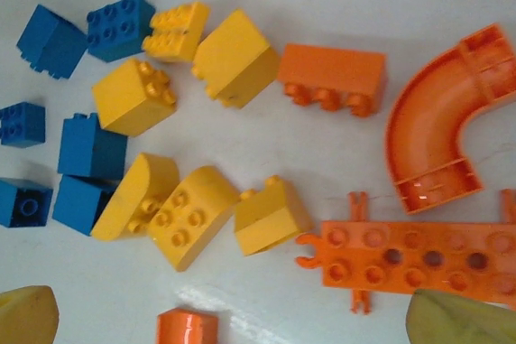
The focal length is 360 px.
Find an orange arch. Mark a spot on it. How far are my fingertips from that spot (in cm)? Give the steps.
Where the fingertips would meet: at (232, 305), depth ≈ 9.4 cm
Orange arch: at (473, 79), depth ≈ 15.3 cm
Ahead = object depth − fingertip depth = 15.3 − 9.4 = 5.9 cm
Right of the fingertips ≈ 10.6 cm
Down from the fingertips ≈ -7.7 cm
Distance = √(ahead² + right² + down²) = √(5.9² + 10.6² + (-7.7)²) = 14.4 cm
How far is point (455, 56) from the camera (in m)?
0.158
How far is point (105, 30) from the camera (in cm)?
24.6
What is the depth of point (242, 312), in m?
0.206
